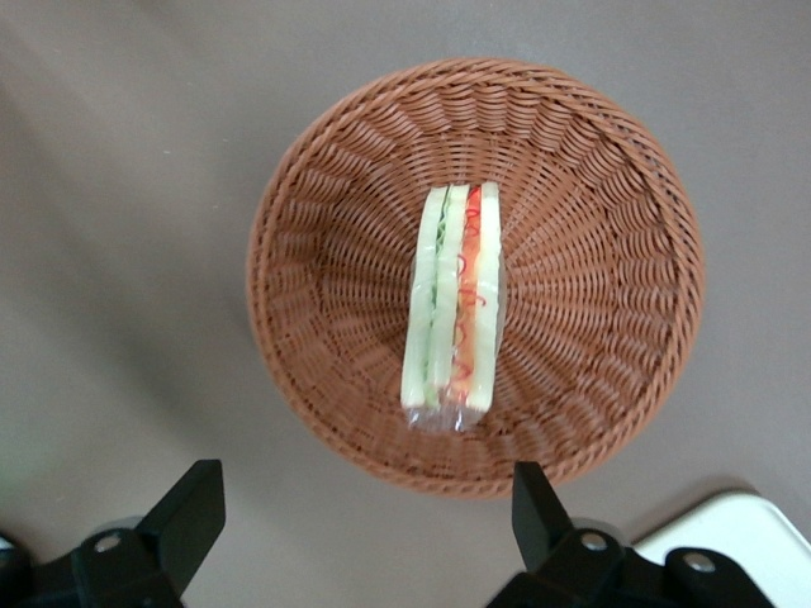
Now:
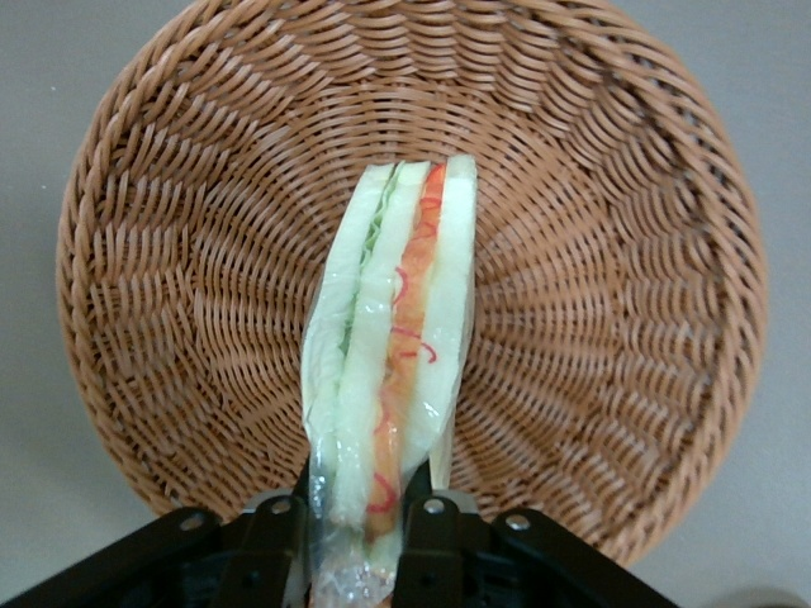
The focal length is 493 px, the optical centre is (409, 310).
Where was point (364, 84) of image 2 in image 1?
[443, 135]
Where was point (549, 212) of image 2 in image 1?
[566, 216]
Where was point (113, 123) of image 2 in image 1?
[291, 170]
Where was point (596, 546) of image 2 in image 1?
[601, 436]
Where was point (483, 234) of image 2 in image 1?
[523, 232]
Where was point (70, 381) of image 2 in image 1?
[228, 342]
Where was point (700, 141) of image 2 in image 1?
[659, 175]
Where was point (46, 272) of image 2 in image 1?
[214, 265]
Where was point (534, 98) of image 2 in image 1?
[556, 144]
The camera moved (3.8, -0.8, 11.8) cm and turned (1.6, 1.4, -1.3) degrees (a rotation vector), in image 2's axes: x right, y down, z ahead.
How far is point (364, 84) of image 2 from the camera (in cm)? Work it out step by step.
Match in image 1: (443, 135)
Lens distortion: small
Corrected for the turn = (443, 135) rotated by (-1.6, -1.4, 1.3) degrees = (434, 151)
Parallax in x = 434 - 364 = 70 px
Pixels from centre = 434 - 409 = 25 px
Depth = (focal length * move right - pixels from centre * move ahead) / parallax = (493 * 3.8 - 25 * 11.8) / 70 = (1873.4 - 295) / 70 = 1578.4 / 70 = 22.5 cm
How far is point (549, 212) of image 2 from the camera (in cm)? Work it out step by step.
Match in image 1: (566, 216)
Lens distortion: small
Corrected for the turn = (566, 216) rotated by (-1.6, -1.4, 1.3) degrees = (554, 234)
Parallax in y = 234 - 212 = 22 px
Pixels from centre = 234 - 310 = -76 px
Depth = (focal length * move down - pixels from centre * move ahead) / parallax = (493 * (-0.8) - (-76) * 11.8) / 22 = (-394.4 - (-896.8)) / 22 = 502.4 / 22 = 22.8 cm
